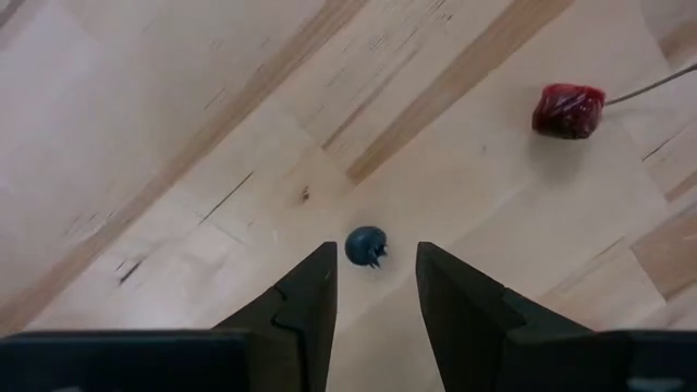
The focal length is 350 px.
Find the depth of the spot at pixel (51, 176).
120 mm
From where this photo was taken, how far away is the red cherry @ (567, 111)?
110 mm
Please tell me the depth of the spot at pixel (407, 199) as seen from the camera.
132 mm
How far apart are the spot at pixel (509, 368) and the red cherry @ (567, 111) in real space, point to point?
87 mm
What distance separates the spot at pixel (175, 179) from the tiny dark blue berry @ (366, 245)?
71 mm
